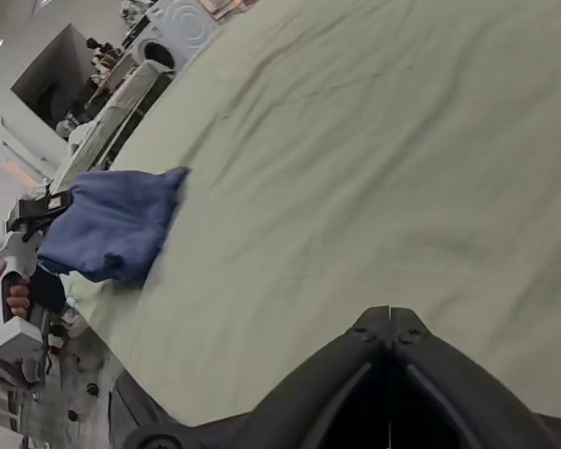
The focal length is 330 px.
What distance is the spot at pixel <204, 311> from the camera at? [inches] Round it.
12 inches
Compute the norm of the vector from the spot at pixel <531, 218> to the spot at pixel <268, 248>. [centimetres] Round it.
20 centimetres
